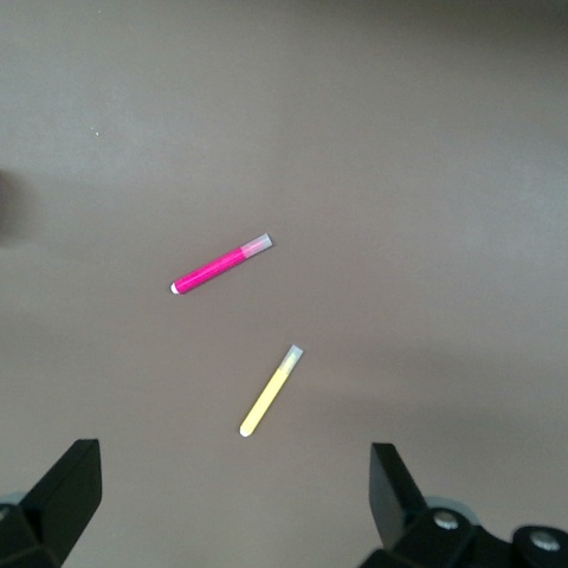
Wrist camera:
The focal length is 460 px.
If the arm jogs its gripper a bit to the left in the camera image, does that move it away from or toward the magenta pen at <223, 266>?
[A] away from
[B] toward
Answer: [B] toward
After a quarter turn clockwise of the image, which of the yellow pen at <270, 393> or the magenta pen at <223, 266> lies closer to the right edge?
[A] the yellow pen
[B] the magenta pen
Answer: [B] the magenta pen
